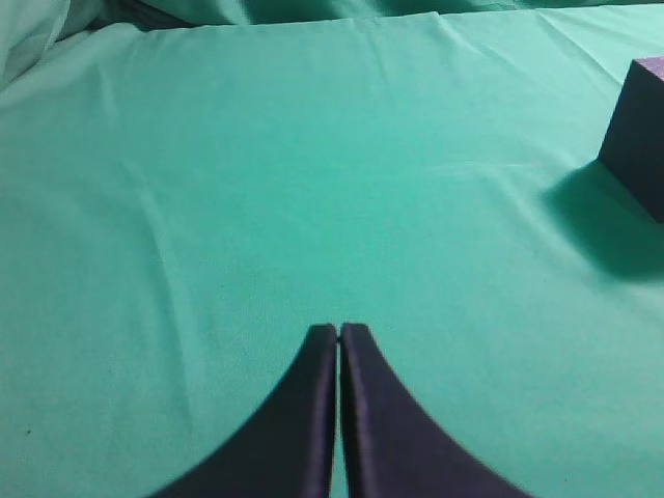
point (x=546, y=66) behind the cube at (x=639, y=131) (depth) = 16 cm.
point (x=91, y=258) depth value = 34 cm.
point (x=11, y=156) or point (x=658, y=279) in front = Point (x=658, y=279).
range to point (x=71, y=370) = 27 cm.
point (x=150, y=381) depth (from camera) = 27 cm.
Euclidean point (x=11, y=156)–the cube at (x=639, y=131) = 47 cm.
camera range to point (x=55, y=254) = 34 cm.
